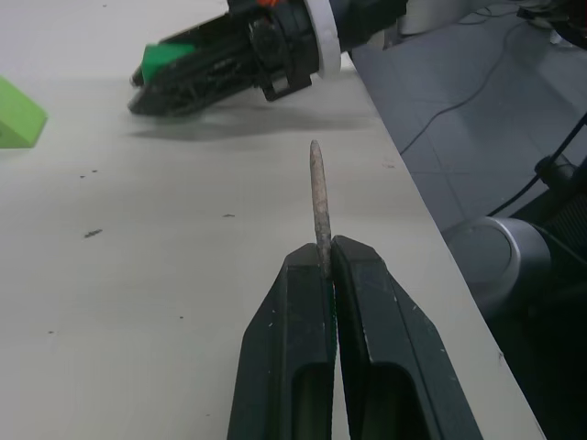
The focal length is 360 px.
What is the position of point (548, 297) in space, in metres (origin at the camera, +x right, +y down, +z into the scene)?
(0.215, 0.066, 0.301)

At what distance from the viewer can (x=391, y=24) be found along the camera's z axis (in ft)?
0.672

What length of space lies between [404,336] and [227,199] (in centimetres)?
13.2

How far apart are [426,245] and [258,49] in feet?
0.412

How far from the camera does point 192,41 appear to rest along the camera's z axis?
214mm

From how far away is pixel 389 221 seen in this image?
0.180 m

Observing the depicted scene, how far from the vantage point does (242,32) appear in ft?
0.599

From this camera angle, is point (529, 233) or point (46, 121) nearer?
point (46, 121)

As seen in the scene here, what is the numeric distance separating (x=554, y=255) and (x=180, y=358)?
1.084 ft

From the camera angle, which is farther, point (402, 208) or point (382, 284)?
point (402, 208)

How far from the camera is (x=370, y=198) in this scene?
0.190m

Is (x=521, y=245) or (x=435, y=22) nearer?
(x=435, y=22)

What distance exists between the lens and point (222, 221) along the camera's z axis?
17.1 cm

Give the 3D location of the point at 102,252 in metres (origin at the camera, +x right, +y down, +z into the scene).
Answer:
(-0.083, 0.015, 0.156)

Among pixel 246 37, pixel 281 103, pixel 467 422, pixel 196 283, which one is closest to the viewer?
pixel 467 422

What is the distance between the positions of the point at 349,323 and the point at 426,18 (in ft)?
0.668

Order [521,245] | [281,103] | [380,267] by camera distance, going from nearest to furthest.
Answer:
[380,267]
[281,103]
[521,245]

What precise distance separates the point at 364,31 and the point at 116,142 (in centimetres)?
15.3

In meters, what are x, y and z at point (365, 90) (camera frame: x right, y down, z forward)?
(0.052, -0.093, 0.261)

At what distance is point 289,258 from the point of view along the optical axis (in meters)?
0.084

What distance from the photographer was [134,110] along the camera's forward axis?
20.2 centimetres

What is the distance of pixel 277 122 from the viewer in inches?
8.85

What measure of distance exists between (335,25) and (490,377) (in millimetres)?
179
